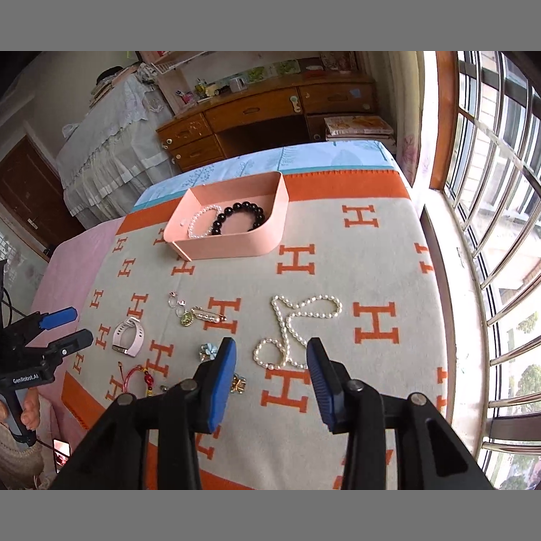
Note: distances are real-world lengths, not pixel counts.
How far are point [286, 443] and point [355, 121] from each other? about 0.954 meters
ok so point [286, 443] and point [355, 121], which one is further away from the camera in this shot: point [355, 121]
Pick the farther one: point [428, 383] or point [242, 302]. point [242, 302]
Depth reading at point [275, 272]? about 0.266 meters
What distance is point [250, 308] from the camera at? about 0.250 meters
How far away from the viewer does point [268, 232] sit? about 0.263 meters
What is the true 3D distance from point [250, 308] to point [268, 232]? about 0.092 meters
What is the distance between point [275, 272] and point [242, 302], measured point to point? about 0.054 meters
